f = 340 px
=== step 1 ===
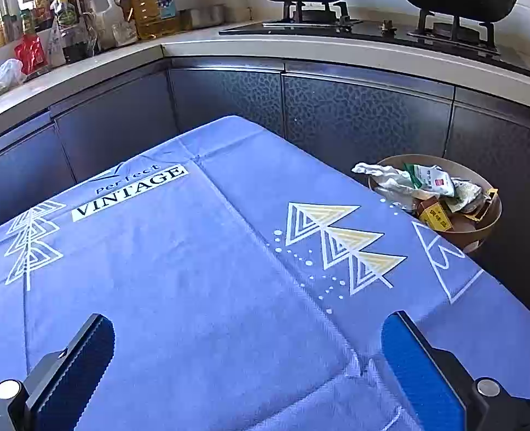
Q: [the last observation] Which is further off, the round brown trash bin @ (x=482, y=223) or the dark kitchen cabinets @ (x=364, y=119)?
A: the dark kitchen cabinets
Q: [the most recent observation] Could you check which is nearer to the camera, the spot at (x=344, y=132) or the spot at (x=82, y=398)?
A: the spot at (x=82, y=398)
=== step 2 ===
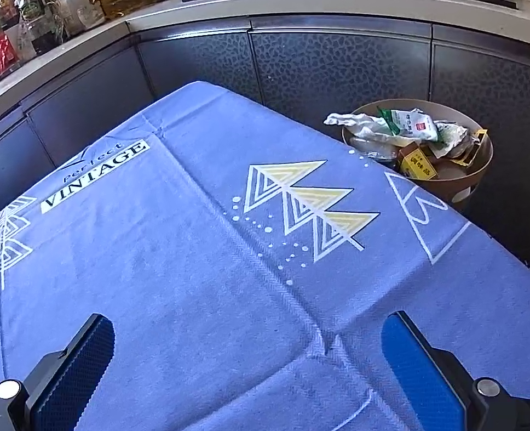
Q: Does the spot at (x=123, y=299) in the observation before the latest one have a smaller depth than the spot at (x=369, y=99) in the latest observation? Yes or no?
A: yes
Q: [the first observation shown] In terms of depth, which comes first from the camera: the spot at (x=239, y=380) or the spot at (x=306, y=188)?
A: the spot at (x=239, y=380)
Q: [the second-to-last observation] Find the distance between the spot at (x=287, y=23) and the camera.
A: about 784 millimetres
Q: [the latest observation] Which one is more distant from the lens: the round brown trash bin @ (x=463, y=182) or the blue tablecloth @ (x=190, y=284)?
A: the round brown trash bin
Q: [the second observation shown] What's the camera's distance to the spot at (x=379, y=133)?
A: about 395 millimetres
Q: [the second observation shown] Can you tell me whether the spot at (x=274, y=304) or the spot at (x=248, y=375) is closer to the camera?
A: the spot at (x=248, y=375)
